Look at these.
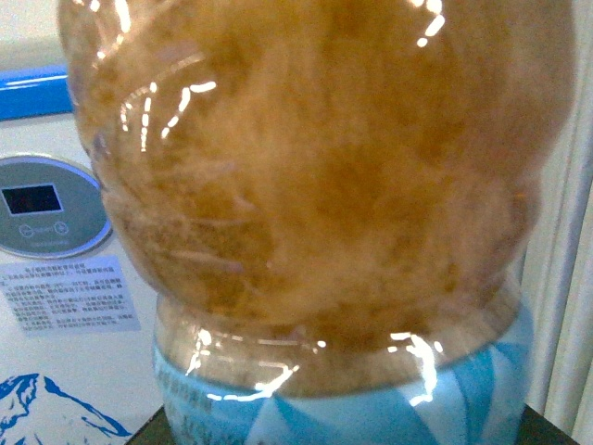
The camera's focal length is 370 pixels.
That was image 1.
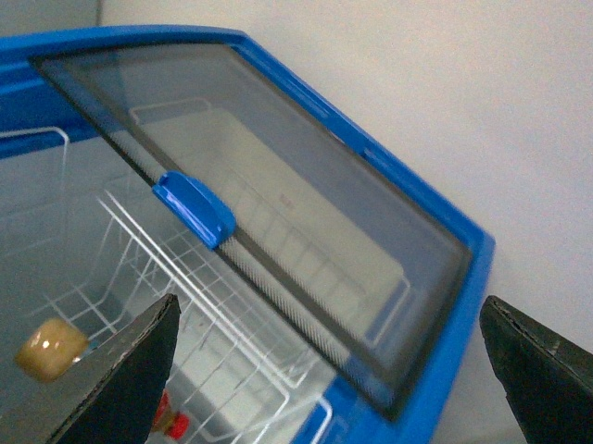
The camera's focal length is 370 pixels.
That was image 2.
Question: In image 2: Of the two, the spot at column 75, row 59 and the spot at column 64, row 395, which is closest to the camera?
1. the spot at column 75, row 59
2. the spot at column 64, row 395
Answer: 2

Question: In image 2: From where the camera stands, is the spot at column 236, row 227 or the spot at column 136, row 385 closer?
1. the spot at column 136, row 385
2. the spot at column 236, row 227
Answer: 1

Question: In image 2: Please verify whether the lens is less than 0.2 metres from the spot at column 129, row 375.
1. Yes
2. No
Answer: 1

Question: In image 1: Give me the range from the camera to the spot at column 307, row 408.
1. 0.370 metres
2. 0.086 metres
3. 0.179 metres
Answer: 2

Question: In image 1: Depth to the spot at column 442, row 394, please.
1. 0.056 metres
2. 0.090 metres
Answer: 2

